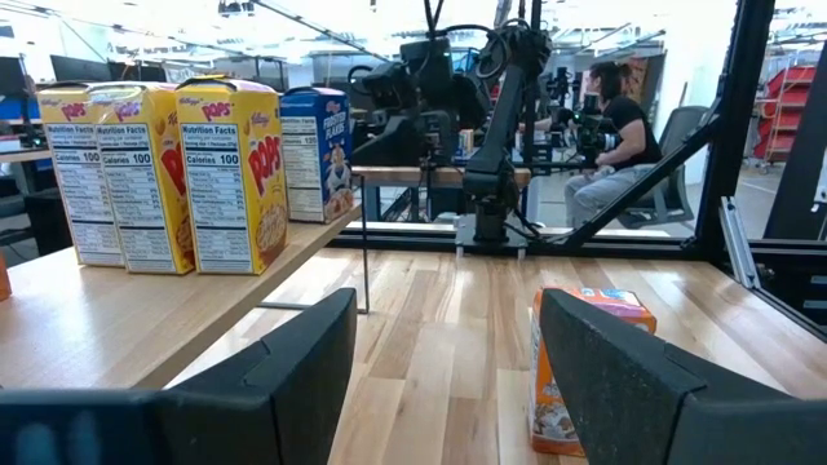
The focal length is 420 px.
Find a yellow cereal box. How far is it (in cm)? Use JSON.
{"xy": [133, 105], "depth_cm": 25.1}
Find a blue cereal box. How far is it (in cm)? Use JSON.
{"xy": [314, 105], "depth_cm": 37.2}
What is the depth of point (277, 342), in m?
0.073
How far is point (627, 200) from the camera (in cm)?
69.4
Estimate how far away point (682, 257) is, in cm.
71.0
